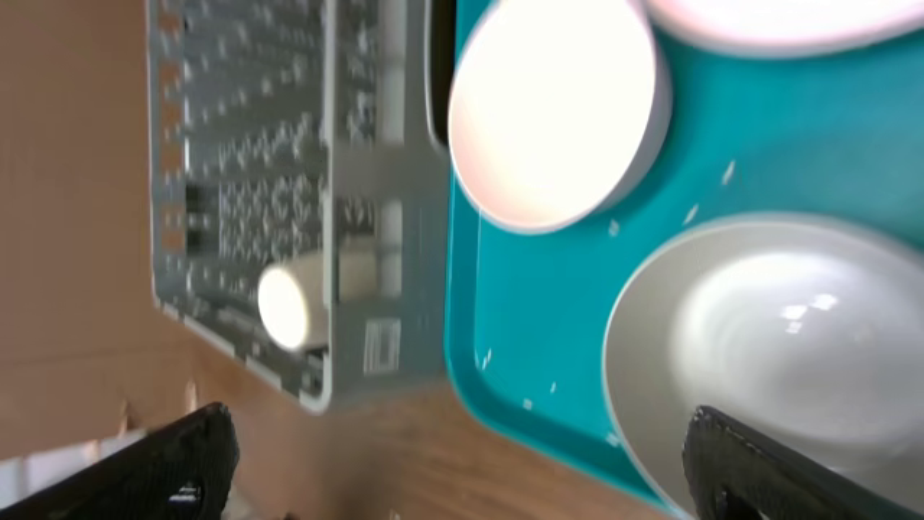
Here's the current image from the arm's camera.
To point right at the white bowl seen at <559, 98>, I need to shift 54 millimetres to the right and 44 millimetres up.
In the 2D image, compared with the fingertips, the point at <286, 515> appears lower.
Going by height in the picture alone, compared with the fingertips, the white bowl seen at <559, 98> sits higher.
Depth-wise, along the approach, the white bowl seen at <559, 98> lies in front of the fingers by 197 millimetres.
